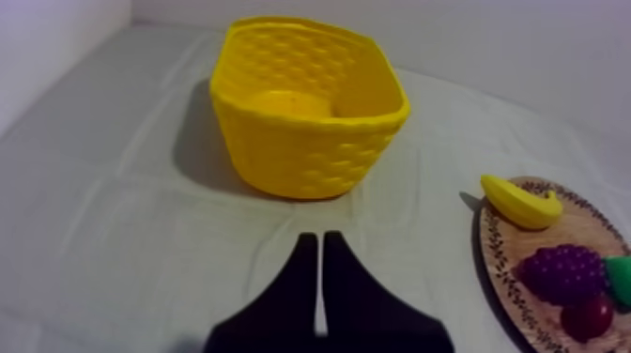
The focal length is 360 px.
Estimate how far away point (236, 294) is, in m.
0.289
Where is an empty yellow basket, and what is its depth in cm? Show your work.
Location: (310, 150)
Opposite edges: (209, 83), (393, 136)
Size in pixels = √((393 − 209)² + (136 − 83)²) = 191 px
Physical size ≈ 17.5 cm
Distance = focal length × physical size / size in pixels = 360 × 17.5 / 191 = 33.0 cm
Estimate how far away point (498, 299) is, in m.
0.328
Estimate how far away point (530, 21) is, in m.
0.595
